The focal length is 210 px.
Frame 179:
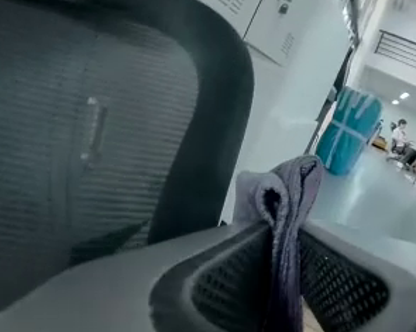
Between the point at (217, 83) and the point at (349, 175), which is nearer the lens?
the point at (217, 83)
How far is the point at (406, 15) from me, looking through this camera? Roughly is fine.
about 347 cm
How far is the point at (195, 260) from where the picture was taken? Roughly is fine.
about 8 cm
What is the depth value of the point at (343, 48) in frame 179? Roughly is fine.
about 84 cm
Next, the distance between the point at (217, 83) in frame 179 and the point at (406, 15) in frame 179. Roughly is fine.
about 781 cm
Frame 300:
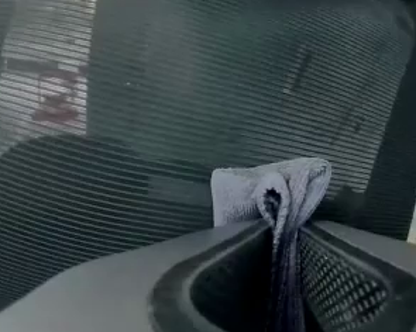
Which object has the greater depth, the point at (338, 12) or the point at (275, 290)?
the point at (338, 12)
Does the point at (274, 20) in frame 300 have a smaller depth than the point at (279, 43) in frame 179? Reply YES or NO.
YES
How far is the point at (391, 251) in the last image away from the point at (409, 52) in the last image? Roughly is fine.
about 23 cm
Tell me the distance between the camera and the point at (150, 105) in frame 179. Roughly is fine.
about 16 cm
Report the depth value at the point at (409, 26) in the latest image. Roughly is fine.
about 14 cm
